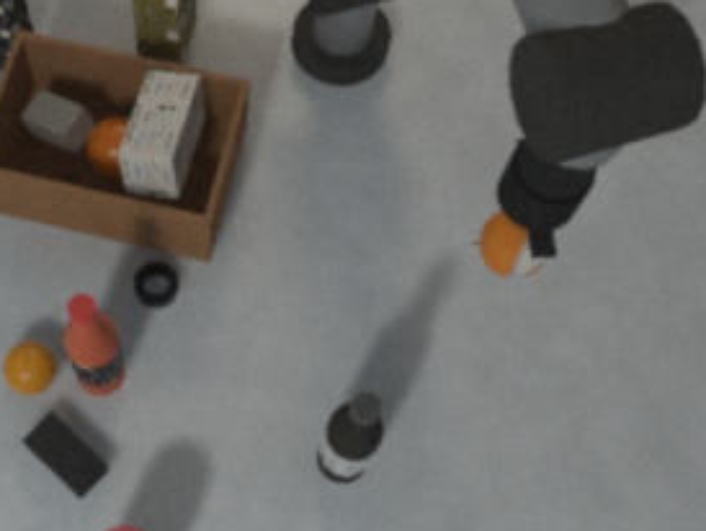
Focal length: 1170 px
(1) i need the depth for the bottle @ [94, 346]
Solution: 1.24 m.
(2) Which of the spot at [498, 225] and the spot at [140, 76] is the camera farther from?
Solution: The spot at [140, 76].
(3) I'd like the distance from the camera to the box @ [163, 135].
Solution: 1.36 m.
(4) how far away is the spot at [459, 210] from the camera in this shot
Solution: 1.53 m.
(5) How far is the spot at [114, 207] from where the picture was taken?
Solution: 1.36 m.
(6) Can you tell how far the spot at [119, 241] is from the camera?
Solution: 1.46 m.
(7) What's the z-distance of the spot at [63, 434] from the camera?
Solution: 1.33 m.
(8) Quick one: depth of the spot at [315, 498]?
Solution: 1.37 m.
